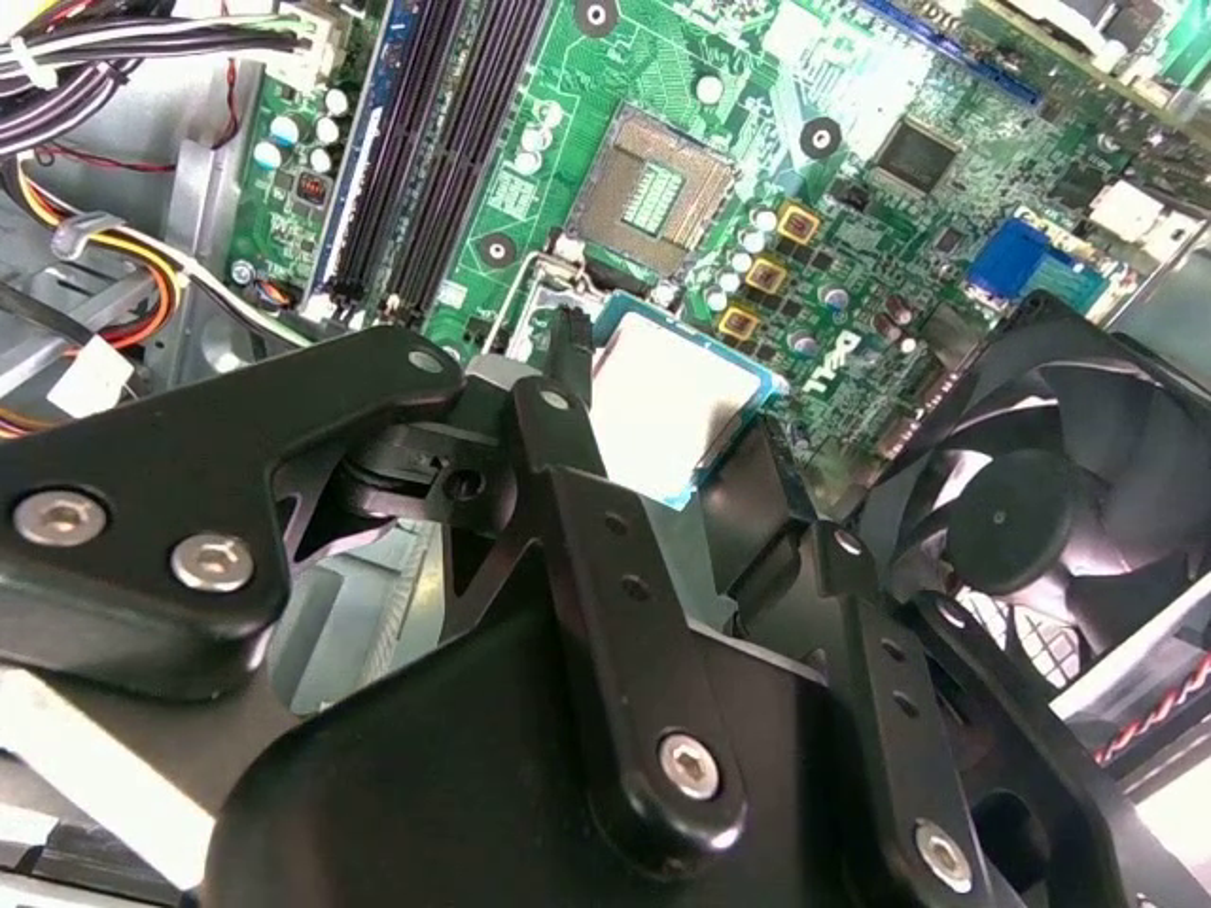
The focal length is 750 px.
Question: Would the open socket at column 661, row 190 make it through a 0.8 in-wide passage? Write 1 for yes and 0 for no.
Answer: 0

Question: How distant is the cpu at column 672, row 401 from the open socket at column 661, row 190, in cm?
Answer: 11

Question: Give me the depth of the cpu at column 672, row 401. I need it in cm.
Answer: 15

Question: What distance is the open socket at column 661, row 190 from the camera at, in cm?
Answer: 23

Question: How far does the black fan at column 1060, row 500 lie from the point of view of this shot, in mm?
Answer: 168

